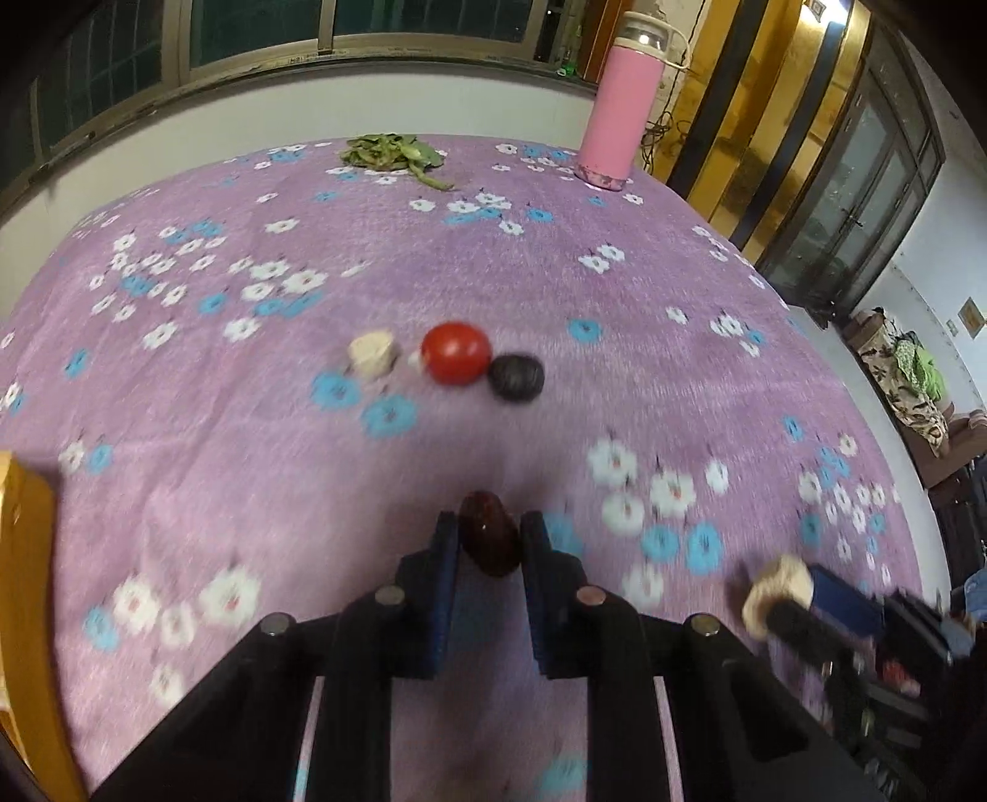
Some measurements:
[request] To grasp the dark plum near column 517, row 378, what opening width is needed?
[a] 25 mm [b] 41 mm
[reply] a
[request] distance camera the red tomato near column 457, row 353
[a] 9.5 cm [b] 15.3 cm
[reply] b
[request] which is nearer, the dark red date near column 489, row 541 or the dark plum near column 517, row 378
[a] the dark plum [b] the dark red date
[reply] b
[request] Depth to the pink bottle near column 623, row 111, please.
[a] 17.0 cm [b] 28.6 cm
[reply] b
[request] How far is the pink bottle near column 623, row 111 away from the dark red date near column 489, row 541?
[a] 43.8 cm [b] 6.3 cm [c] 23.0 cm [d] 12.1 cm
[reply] a
